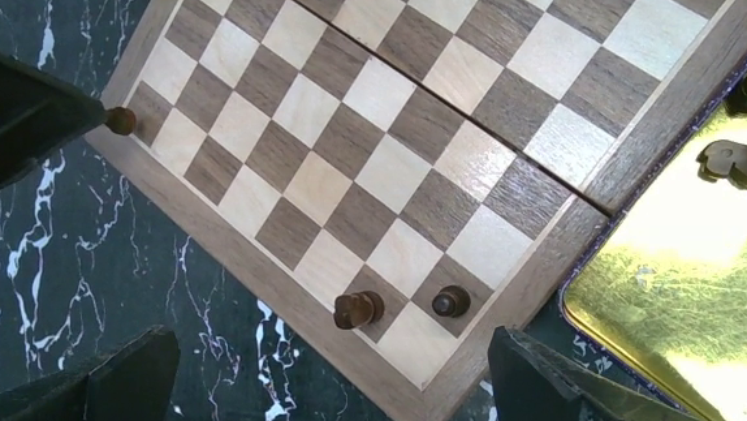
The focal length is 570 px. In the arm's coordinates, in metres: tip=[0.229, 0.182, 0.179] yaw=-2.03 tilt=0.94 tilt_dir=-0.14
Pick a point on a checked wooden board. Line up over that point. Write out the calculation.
Checked wooden board: at (387, 101)
Spot straight below the gripper: (440, 310)
Offset right in the image ≈ -0.031 m
Offset up in the image ≈ 0.105 m
Image right, in the arm's axes = (cos(yaw), sin(yaw)) = (cos(-2.03), sin(-2.03)) = (-0.443, -0.896)
Image up, in the arm's axes = (-sin(yaw), cos(yaw)) = (0.896, -0.443)
Move = offset right · image right + offset up · image up = -0.031 · (-0.443, -0.896) + 0.105 · (0.896, -0.443) = (0.108, -0.019) m
New position = tip + move = (0.229, 0.182) + (0.108, -0.019) = (0.337, 0.163) m
Distance to move = √(0.108² + (-0.019)²) = 0.110 m
Lined up before moving (within 0.02 m)? 0.110 ≥ 0.02, so no
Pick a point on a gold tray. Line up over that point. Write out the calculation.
Gold tray: at (696, 293)
Spot straight below the gripper: (440, 310)
Offset right in the image ≈ 0.110 m
Offset up in the image ≈ 0.007 m
Image right, in the arm's axes = (cos(yaw), sin(yaw)) = (cos(-2.03), sin(-2.03)) = (-0.443, -0.896)
Image up, in the arm's axes = (-sin(yaw), cos(yaw)) = (0.896, -0.443)
Move = offset right · image right + offset up · image up = 0.110 · (-0.443, -0.896) + 0.007 · (0.896, -0.443) = (-0.042, -0.102) m
New position = tip + move = (0.229, 0.182) + (-0.042, -0.102) = (0.187, 0.080) m
Distance to move = √((-0.042)² + (-0.102)²) = 0.110 m
Lined up before moving (within 0.02 m)? 0.110 ≥ 0.02, so no
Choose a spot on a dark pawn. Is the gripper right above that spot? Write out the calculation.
Dark pawn: at (746, 98)
Spot straight below the gripper: (440, 310)
Offset right in the image ≈ 0.126 m
Offset up in the image ≈ 0.090 m
Image right, in the arm's axes = (cos(yaw), sin(yaw)) = (cos(-2.03), sin(-2.03)) = (-0.443, -0.896)
Image up, in the arm's axes = (-sin(yaw), cos(yaw)) = (0.896, -0.443)
Move = offset right · image right + offset up · image up = 0.126 · (-0.443, -0.896) + 0.090 · (0.896, -0.443) = (0.025, -0.153) m
New position = tip + move = (0.229, 0.182) + (0.025, -0.153) = (0.254, 0.029) m
Distance to move = √(0.025² + (-0.153)²) = 0.155 m
Lined up (within 0.02 m)? 0.155 ≥ 0.02, so no
